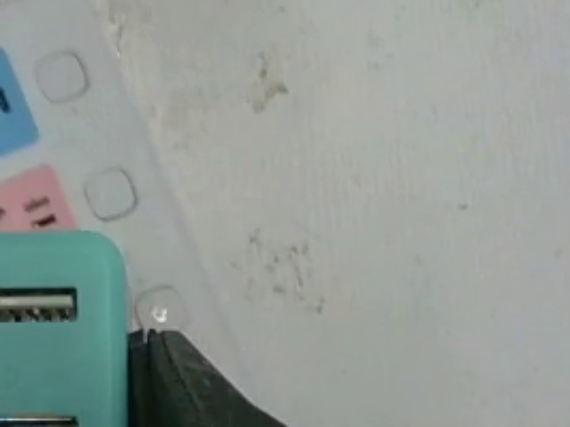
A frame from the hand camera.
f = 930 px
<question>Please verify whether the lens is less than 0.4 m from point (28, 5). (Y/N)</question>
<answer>Y</answer>
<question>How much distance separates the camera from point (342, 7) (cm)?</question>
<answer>The camera is 36.4 cm from point (342, 7).</answer>
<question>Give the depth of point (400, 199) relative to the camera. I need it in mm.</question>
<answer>Estimated at 364 mm.</answer>
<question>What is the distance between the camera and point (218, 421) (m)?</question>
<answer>0.102 m.</answer>
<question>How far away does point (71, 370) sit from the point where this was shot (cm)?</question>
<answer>Roughly 12.4 cm from the viewpoint.</answer>
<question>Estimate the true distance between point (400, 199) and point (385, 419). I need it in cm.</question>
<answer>Looks like 8.1 cm.</answer>
